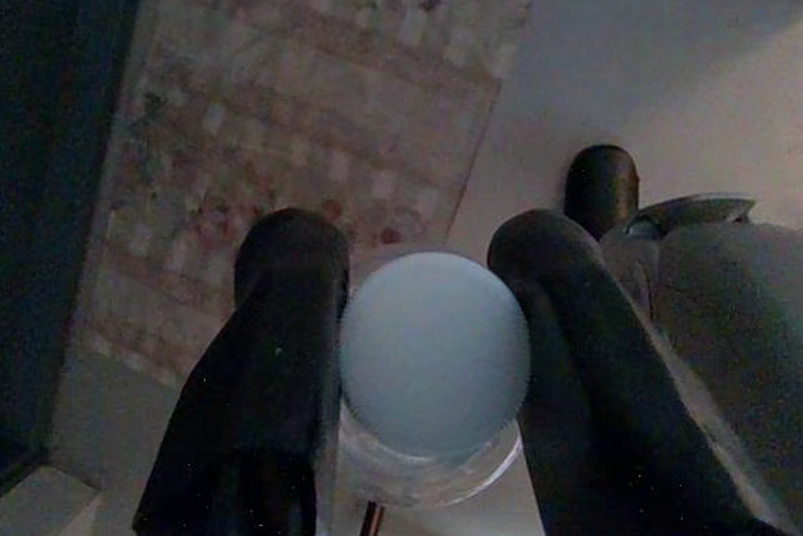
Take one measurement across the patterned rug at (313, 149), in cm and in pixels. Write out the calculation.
True size: about 40.5 cm
Edges: (132, 91), (460, 197)
Size in pixels = sqrt((460 - 132)^2 + (197 - 91)^2) = 345 px
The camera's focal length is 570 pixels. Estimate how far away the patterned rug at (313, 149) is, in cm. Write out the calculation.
Depth = focal length * true size / size in pixels = 570 * 40.5 / 345 = 66.9 cm
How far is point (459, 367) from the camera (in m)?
0.079
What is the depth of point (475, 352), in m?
0.080
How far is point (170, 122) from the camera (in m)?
0.673
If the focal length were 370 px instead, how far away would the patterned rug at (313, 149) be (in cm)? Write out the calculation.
Depth = focal length * true size / size in pixels = 370 * 40.5 / 345 = 43.4 cm
